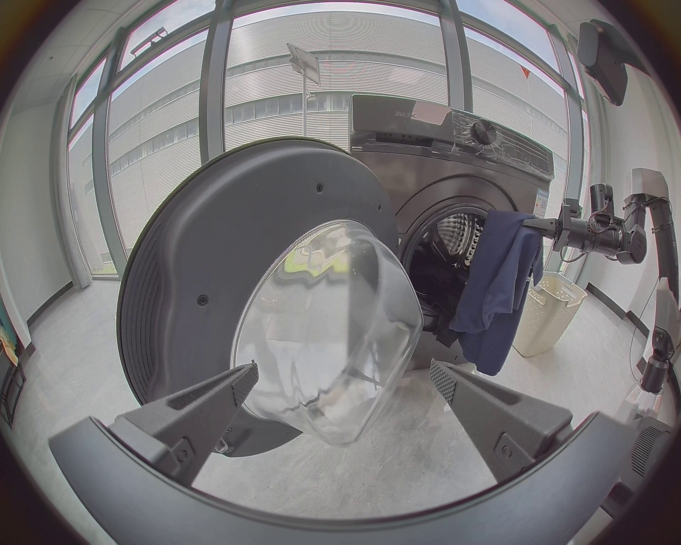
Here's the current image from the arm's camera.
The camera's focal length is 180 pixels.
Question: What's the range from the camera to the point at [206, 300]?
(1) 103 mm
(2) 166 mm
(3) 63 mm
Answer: (1)

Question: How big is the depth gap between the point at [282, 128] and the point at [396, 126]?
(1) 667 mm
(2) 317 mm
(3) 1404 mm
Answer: (1)

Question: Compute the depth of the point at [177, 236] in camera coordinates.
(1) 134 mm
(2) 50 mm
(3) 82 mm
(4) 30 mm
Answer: (3)

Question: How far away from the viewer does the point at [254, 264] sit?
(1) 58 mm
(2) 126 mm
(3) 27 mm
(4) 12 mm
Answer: (2)

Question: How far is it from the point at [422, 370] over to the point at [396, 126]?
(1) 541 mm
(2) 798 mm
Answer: (2)

